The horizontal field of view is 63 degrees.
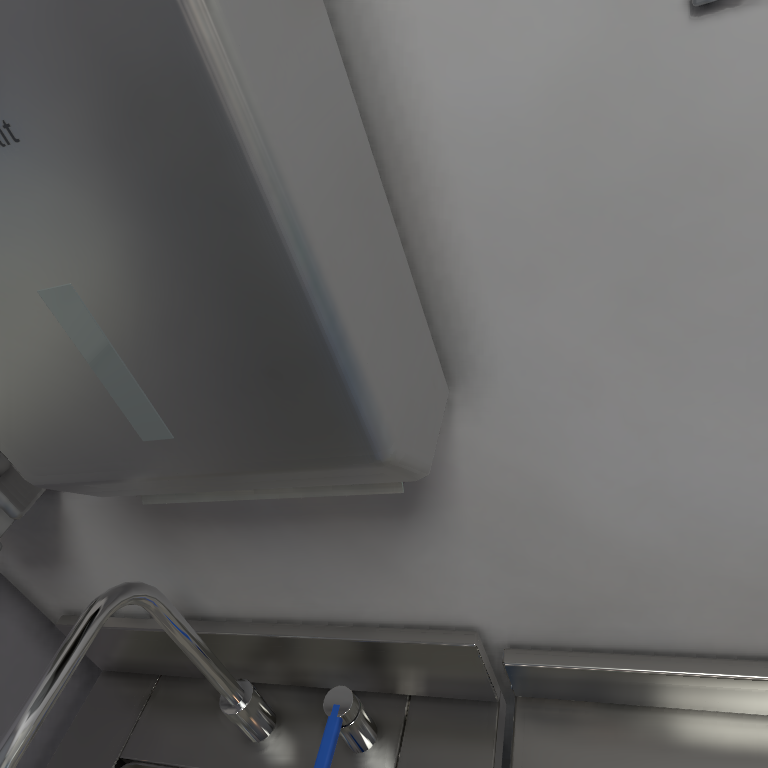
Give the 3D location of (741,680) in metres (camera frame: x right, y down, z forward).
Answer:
(0.332, 0.275, 0.586)

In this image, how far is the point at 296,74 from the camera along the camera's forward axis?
28.3 cm

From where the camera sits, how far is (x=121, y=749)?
82.9cm

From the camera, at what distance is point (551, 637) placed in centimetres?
65.2

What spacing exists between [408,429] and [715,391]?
0.216 m

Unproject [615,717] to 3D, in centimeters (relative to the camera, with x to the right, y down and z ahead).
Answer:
(24.0, 34.6, 65.6)

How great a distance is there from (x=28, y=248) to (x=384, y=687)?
65.2 cm

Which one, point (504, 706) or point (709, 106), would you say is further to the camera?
point (504, 706)

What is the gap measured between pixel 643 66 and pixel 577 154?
52 mm

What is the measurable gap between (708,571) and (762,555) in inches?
1.77

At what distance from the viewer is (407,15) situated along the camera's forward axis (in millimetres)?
326

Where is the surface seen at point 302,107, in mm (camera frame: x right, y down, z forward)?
(-37, -125, 285)

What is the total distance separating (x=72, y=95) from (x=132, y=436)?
0.201 metres

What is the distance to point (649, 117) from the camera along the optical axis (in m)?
0.330

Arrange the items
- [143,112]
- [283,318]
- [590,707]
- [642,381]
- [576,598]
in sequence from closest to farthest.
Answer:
[143,112] → [283,318] → [642,381] → [576,598] → [590,707]

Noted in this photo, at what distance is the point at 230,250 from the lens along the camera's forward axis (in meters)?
0.285

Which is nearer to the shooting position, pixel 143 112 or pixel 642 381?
pixel 143 112

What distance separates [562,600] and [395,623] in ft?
0.641

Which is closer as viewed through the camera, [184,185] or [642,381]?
[184,185]

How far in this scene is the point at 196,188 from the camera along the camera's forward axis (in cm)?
26.9

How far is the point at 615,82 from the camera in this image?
0.324m

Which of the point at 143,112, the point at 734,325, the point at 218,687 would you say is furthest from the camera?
the point at 218,687

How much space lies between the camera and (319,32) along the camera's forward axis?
31.2 centimetres
